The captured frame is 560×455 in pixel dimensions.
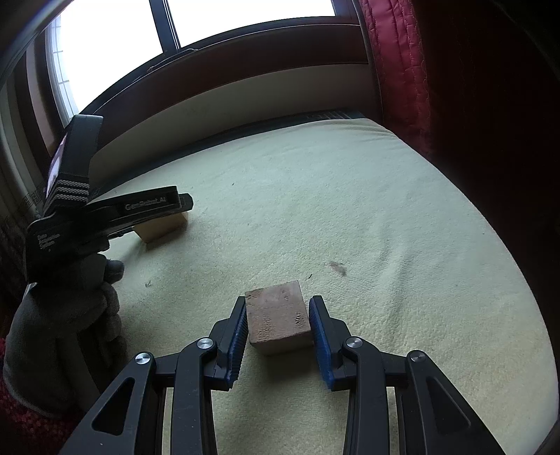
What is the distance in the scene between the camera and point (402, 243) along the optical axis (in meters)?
0.18

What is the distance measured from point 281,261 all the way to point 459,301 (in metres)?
0.16

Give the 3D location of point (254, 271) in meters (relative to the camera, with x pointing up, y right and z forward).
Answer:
(-0.019, -0.026, 0.182)

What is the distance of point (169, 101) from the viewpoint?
1.169 ft

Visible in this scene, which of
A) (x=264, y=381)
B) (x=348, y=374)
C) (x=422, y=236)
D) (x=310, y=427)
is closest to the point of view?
(x=348, y=374)

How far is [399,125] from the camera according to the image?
36.2 centimetres

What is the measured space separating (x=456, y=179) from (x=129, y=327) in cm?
47.9

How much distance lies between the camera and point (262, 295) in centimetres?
11.5

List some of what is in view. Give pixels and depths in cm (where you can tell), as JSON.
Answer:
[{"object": "small brown block", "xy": [276, 316], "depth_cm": 10.6}, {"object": "grey glove", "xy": [66, 315]}, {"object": "window", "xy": [244, 21]}]

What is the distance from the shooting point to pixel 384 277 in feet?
0.52

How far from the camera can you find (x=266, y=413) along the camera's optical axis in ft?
0.34

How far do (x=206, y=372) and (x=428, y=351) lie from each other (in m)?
0.13

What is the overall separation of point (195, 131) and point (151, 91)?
0.530ft

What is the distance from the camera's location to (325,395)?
105 millimetres

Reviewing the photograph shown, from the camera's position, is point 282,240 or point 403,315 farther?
point 282,240

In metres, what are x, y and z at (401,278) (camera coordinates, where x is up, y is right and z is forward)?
(-0.023, 0.092, 0.155)

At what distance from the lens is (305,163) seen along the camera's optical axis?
0.956 ft

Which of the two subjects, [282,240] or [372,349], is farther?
[282,240]
